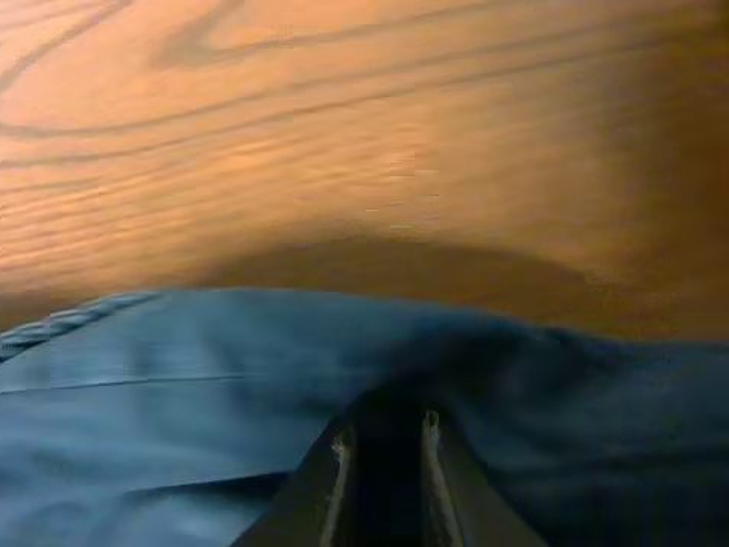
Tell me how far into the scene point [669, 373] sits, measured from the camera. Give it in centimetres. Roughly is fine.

11

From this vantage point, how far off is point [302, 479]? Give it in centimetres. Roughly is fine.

7

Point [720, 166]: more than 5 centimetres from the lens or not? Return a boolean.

True

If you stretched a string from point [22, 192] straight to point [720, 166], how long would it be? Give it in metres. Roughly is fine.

0.25

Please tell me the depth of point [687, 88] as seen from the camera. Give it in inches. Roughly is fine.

5

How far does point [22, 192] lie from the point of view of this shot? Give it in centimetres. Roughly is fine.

21

